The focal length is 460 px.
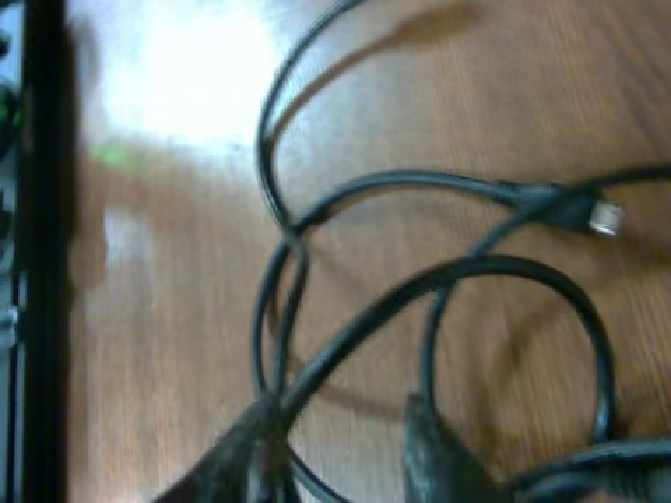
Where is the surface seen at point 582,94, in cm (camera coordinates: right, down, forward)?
(9.9, -6.3, 17.8)

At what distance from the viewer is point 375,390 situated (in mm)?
192

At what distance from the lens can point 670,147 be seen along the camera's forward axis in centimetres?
16.3

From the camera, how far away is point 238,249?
0.234m

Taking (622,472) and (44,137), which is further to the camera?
(44,137)

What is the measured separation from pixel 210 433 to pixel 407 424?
99 mm

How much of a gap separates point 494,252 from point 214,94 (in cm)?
17.9

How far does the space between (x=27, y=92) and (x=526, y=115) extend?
11.98 inches

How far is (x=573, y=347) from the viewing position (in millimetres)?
164

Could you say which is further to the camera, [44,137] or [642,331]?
[44,137]

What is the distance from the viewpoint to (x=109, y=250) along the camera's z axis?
0.896 ft

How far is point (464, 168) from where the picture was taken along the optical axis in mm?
193

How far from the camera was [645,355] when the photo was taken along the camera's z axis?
0.154 meters

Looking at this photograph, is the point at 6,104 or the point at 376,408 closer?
the point at 376,408

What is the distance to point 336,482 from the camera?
7.55 inches

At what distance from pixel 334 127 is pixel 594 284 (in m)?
0.134

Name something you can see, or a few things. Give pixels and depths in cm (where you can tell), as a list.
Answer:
- light-tipped plug (600, 215): 15.7 cm
- cables (547, 203)

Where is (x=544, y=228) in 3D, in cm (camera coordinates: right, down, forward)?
(8.2, -0.9, 17.5)
